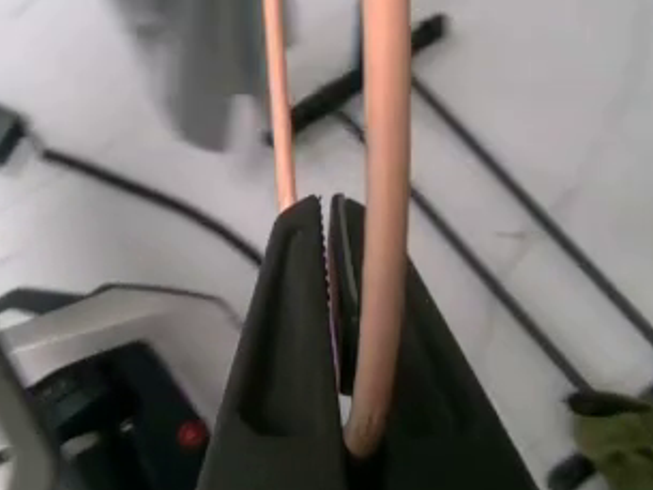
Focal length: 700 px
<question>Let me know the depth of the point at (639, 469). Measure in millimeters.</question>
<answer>678 millimeters</answer>
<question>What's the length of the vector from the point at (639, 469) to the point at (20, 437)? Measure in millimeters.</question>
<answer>574 millimeters</answer>
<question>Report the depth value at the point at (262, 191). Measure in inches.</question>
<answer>46.9 inches</answer>
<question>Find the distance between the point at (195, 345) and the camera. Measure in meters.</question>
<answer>0.890 meters</answer>
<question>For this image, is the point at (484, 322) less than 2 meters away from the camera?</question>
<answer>Yep</answer>
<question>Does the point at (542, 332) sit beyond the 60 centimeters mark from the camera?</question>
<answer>Yep</answer>
